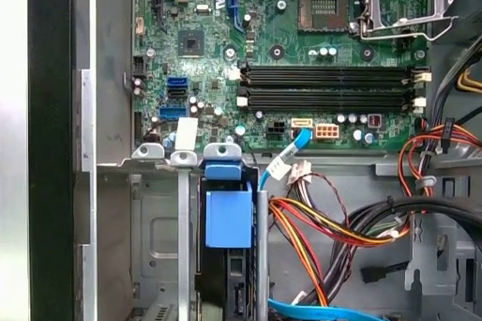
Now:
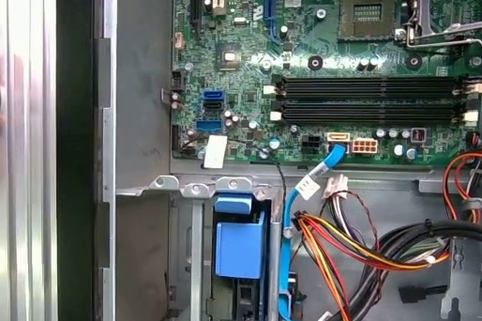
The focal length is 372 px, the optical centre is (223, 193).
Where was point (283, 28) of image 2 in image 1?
[246, 17]
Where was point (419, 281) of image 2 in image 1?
[379, 260]
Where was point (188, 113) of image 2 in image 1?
[151, 100]
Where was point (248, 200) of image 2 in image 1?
[238, 166]
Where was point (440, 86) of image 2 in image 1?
[391, 76]
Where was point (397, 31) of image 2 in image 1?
[351, 24]
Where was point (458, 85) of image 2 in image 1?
[406, 75]
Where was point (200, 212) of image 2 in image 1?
[186, 182]
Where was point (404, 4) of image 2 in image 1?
[356, 0]
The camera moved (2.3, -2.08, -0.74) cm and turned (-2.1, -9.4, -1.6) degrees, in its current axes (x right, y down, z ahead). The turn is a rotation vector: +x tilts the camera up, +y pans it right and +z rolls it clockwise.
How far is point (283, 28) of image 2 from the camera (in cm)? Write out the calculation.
Same point in image 1: (246, 17)
Lens distortion: small
With the camera's turn undone = (246, 17) rotated by (2.1, 9.4, 1.6) degrees = (315, -3)
Parallax in x = 315 - 283 = 32 px
Pixels from centre = 315 - 223 = 92 px
Depth = (focal length · move right - pixels from centre · move ahead) / parallax = (372 · 2.3 - 92 · (-0.74)) / 32 = (855.6 - (-68.08)) / 32 = 923.68 / 32 = 28.9 cm
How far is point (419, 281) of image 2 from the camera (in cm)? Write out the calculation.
Same point in image 1: (379, 260)
Lens distortion: small
With the camera's turn undone = (379, 260) rotated by (2.1, 9.4, 1.6) degrees = (453, 257)
Parallax in x = 453 - 419 = 34 px
Pixels from centre = 453 - 223 = 230 px
Depth = (focal length · move right - pixels from centre · move ahead) / parallax = (372 · 2.3 - 230 · (-0.74)) / 34 = (855.6 - (-170.2)) / 34 = 1025.8 / 34 = 30.2 cm
